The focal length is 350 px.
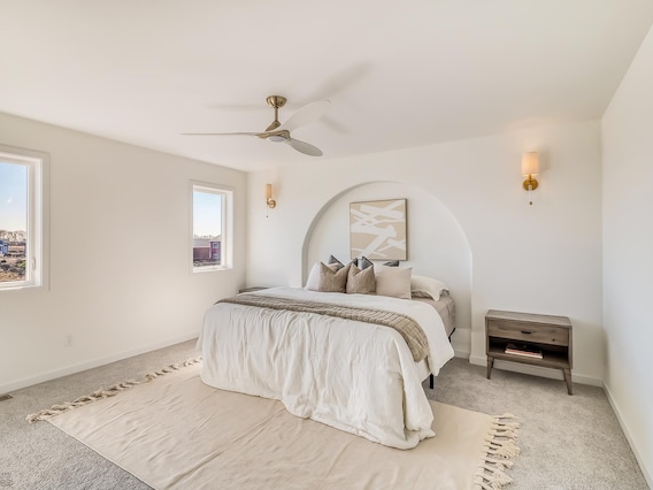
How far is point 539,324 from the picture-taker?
125 inches

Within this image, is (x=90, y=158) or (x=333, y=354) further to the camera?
(x=90, y=158)

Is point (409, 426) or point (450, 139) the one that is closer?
point (409, 426)

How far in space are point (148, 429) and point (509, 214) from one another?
3.73 m

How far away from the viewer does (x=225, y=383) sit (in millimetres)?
2996

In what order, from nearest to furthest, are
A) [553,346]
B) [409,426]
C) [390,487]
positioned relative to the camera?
[390,487] < [409,426] < [553,346]

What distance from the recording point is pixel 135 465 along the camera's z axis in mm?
1968

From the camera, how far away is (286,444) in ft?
7.27

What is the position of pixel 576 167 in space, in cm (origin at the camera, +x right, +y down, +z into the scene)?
(234, -73, 336)

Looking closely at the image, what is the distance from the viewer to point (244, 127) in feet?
10.9

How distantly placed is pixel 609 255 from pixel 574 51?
1.76 m

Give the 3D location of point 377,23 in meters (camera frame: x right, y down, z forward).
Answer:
(0.26, -1.16, 1.83)

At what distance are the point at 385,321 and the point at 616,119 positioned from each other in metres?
2.32

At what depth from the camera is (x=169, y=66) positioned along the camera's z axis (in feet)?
7.22

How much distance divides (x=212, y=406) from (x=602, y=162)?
13.0ft

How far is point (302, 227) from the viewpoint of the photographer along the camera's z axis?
16.3 ft

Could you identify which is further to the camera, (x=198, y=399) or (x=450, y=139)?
(x=450, y=139)

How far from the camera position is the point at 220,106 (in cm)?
283

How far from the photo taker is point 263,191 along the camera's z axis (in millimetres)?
5332

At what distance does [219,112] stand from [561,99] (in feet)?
9.17

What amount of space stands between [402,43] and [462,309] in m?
2.96

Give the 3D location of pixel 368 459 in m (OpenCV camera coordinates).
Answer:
(0.25, 1.29, 2.09)

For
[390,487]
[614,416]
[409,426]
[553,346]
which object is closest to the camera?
[390,487]
